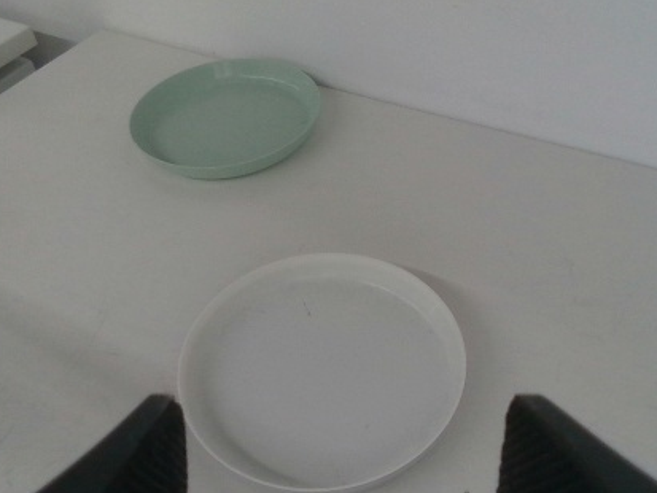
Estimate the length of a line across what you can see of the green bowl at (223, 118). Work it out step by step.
Real size ≈ 18.1 cm
Edges: (130, 129), (319, 109)
Size in the image = √((319 − 130)² + (129 − 109)²) = 190 px
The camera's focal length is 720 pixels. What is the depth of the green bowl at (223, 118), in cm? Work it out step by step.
Depth = focal length × real size / size in the image = 720 × 18.1 / 190 = 68.6 cm
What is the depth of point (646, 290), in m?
0.501
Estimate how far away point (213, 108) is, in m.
0.722
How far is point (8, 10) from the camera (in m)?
0.995
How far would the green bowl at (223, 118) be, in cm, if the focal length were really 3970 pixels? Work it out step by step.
Depth = focal length × real size / size in the image = 3970 × 18.1 / 190 = 378.2 cm
